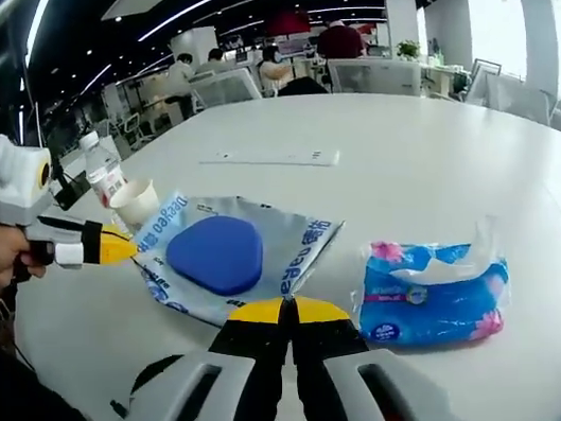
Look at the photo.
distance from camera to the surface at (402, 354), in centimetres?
13.2 cm

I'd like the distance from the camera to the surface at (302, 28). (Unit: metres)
2.393 m

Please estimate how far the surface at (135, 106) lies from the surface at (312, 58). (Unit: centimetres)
417.4 cm

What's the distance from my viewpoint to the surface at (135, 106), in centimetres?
406.8 cm

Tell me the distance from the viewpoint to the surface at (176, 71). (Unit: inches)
107.7 in

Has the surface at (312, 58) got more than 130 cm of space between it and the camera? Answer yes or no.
Yes

